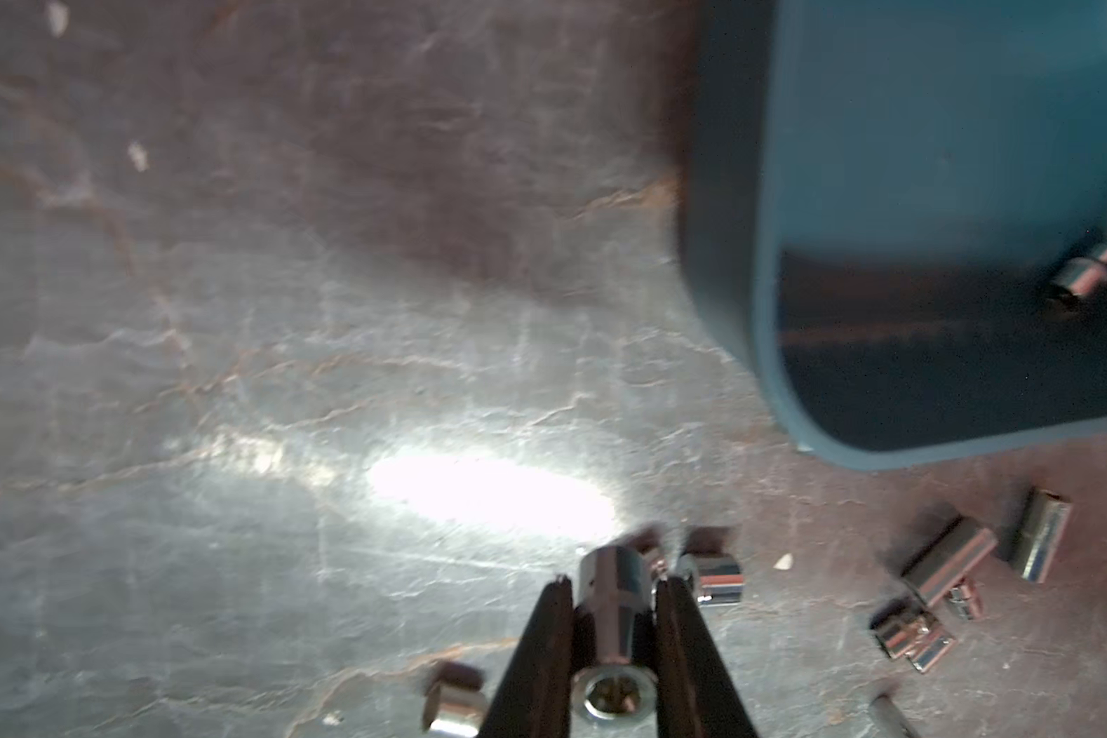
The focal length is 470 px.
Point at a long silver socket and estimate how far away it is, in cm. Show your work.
Position in the image: (1047, 511)
Edge pixels: (1024, 578), (1054, 494)
Size in the image = sqrt((1054 - 1024)**2 + (578 - 494)**2) = 89 px
True size ~ 4.8 cm
Distance = focal length * true size / size in the image = 470 * 4.8 / 89 = 25.3 cm
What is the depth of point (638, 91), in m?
0.149
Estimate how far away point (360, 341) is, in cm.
14.5
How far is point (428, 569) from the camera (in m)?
0.170
